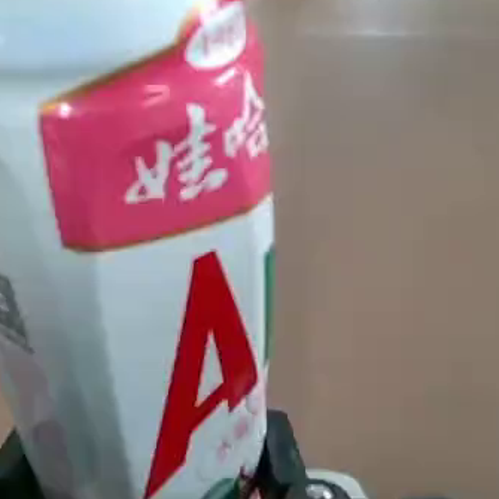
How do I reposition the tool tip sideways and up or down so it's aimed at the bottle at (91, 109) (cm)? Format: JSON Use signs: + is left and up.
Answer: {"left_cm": 0.1, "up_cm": 7.7}
